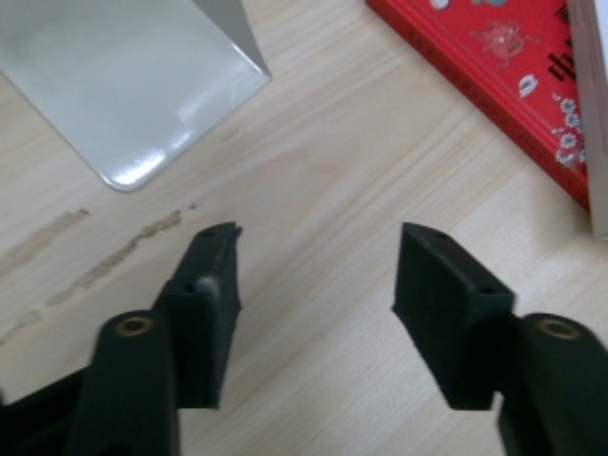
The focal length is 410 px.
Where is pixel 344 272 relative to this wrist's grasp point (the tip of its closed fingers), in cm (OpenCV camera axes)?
(1.3, 1.1, 5.8)

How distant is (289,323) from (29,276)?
103mm

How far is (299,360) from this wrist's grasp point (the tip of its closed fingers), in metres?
0.065

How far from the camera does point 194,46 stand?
0.608 feet

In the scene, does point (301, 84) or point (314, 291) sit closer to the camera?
point (314, 291)

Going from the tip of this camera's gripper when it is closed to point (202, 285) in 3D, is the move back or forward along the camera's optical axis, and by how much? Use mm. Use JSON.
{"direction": "back", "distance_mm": 39}

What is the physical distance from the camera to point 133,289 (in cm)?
15.8

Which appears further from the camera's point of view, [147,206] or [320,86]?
[320,86]

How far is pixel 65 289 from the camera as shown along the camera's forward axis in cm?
15.5

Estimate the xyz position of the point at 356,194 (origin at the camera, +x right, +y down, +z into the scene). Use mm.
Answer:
(22, -14, 180)

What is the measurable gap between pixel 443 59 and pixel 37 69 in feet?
0.598

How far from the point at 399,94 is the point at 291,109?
5.2cm

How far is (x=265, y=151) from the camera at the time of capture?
0.179 m

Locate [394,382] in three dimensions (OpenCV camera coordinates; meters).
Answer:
(0.035, 0.061, 0.164)

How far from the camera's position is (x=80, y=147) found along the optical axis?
16.8cm

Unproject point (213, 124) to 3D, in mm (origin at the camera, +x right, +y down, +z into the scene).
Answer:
(-39, -45, 178)

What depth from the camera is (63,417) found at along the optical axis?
60 millimetres

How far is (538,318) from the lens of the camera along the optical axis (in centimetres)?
7.2

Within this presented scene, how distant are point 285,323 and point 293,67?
0.116 metres

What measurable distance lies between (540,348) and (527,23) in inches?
7.55

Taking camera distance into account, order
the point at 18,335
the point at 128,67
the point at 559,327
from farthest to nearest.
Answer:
1. the point at 128,67
2. the point at 18,335
3. the point at 559,327

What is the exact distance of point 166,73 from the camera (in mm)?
180

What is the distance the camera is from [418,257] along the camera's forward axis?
0.307ft

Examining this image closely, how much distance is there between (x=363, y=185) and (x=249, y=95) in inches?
2.55

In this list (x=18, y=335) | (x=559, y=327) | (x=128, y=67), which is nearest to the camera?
(x=559, y=327)

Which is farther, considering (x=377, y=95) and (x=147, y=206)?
(x=377, y=95)

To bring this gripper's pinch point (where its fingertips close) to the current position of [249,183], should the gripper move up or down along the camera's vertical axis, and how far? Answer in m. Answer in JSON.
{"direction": "up", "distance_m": 0.027}
